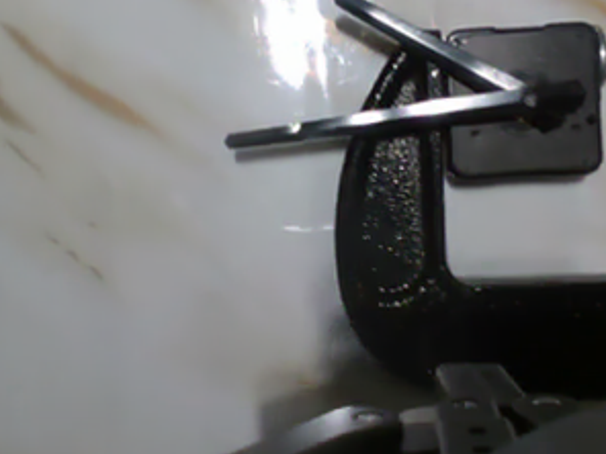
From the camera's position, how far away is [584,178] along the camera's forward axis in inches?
14.12

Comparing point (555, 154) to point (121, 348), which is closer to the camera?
point (555, 154)

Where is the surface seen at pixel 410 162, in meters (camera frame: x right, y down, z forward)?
(0.040, -0.024, 0.346)

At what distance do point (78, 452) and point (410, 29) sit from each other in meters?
0.210

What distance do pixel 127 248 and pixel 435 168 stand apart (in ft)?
0.409

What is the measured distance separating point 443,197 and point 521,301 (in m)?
0.050

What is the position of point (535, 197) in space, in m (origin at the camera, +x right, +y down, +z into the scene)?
(0.091, -0.012, 0.360)

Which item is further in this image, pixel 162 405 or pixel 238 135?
pixel 162 405

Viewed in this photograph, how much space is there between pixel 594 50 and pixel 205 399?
0.199 m

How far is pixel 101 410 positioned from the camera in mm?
373

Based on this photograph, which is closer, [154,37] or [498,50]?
[498,50]

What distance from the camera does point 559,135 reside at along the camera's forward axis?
333mm

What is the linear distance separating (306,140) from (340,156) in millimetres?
23

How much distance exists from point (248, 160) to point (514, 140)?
0.103 meters

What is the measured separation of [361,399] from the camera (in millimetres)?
368

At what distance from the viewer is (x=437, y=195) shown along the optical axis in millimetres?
348

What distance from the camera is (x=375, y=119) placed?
13.21 inches

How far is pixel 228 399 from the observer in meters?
0.370

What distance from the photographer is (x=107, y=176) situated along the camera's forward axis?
1.202ft

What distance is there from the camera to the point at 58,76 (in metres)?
0.364

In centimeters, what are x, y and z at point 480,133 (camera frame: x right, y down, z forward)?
(6.5, -3.4, 33.6)
